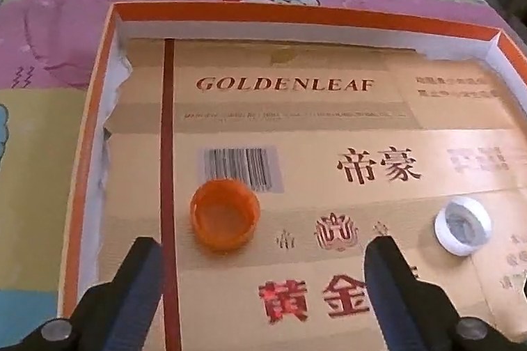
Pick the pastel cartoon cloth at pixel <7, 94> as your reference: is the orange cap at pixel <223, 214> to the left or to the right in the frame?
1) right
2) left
1
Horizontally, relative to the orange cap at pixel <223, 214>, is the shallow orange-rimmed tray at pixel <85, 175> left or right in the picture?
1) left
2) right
1
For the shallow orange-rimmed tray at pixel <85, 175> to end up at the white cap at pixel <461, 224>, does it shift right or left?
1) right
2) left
1
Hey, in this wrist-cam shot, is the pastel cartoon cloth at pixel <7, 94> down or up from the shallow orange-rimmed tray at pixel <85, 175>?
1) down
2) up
2
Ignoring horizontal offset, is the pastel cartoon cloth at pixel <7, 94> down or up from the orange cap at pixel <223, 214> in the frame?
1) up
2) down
1
